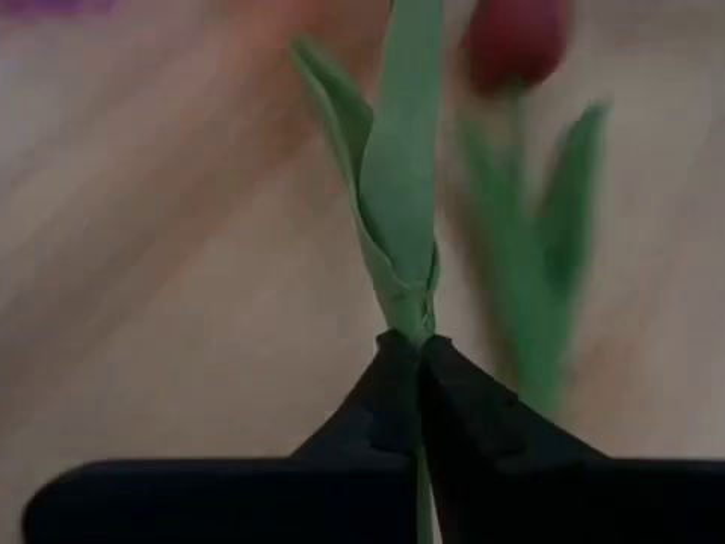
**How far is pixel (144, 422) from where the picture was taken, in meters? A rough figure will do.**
approximately 0.13 meters

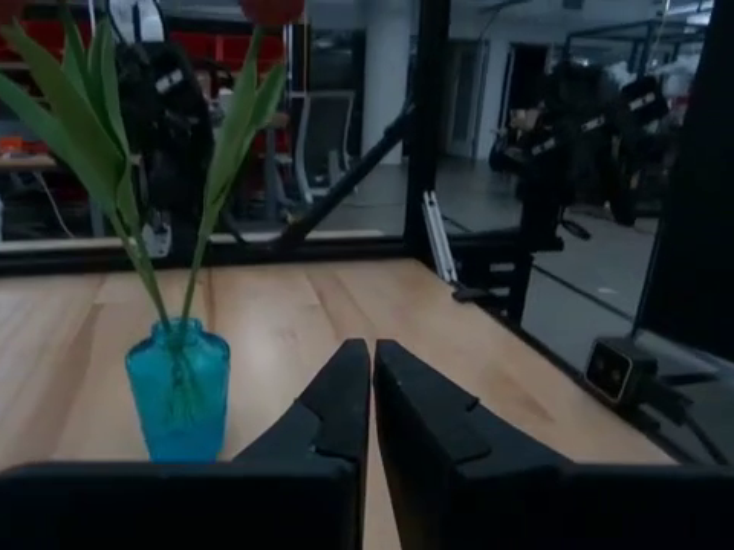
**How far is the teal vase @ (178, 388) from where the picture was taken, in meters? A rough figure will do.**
approximately 0.32 meters

